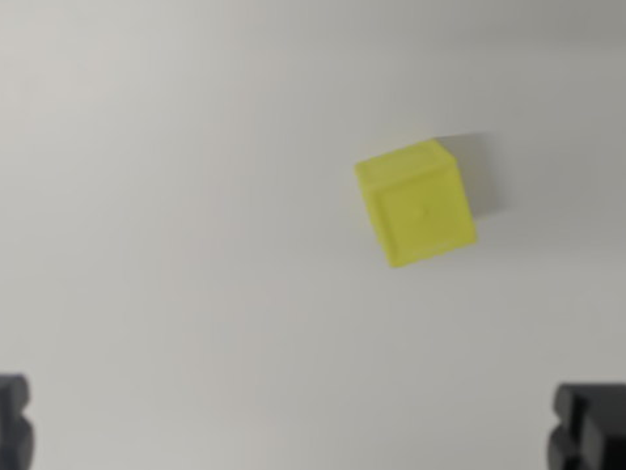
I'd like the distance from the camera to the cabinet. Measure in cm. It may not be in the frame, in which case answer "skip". skip
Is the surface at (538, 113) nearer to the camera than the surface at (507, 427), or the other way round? The surface at (538, 113), it seems.
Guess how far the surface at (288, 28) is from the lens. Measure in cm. 39.9 centimetres or so.
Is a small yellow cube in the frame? Yes
